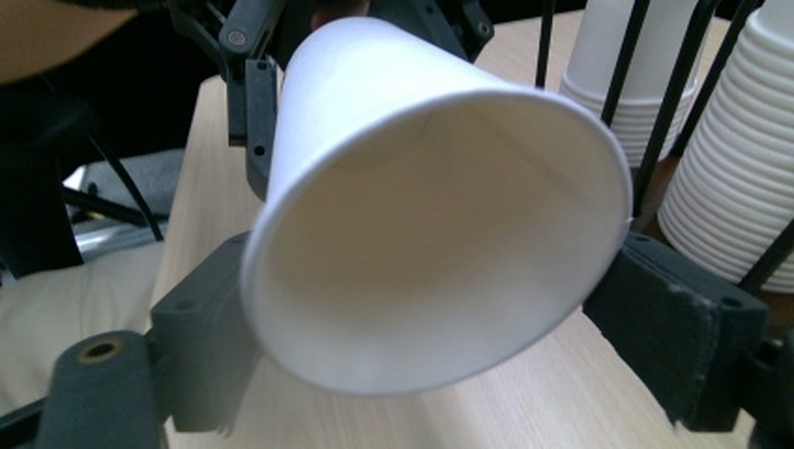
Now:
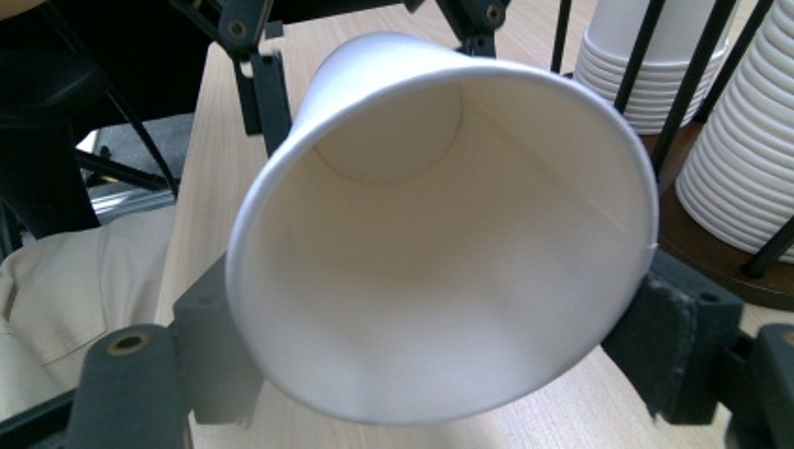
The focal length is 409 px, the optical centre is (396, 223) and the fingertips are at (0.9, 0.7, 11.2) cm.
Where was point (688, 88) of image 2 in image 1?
[663, 124]
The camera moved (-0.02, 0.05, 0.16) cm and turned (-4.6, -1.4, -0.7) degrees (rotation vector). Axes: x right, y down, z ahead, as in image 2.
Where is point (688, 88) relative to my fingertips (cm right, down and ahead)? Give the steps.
In image 1: (663, 124)
Lens distortion: small
Corrected for the turn = (663, 124) rotated by (4.6, 1.4, 0.7) degrees = (685, 90)
Parallax in x = 685 - 688 = -3 px, too small to triangulate
Estimated depth ≈ 17.7 cm
Right of the camera ≈ 12.8 cm
Down from the camera ≈ -5.9 cm
Offset = (right, down, depth) - fingertips = (12.8, -5.9, 17.7) - (0.9, 0.7, 11.2) = (11.9, -6.6, 6.5) cm
Is that point where the fingertips would close? no
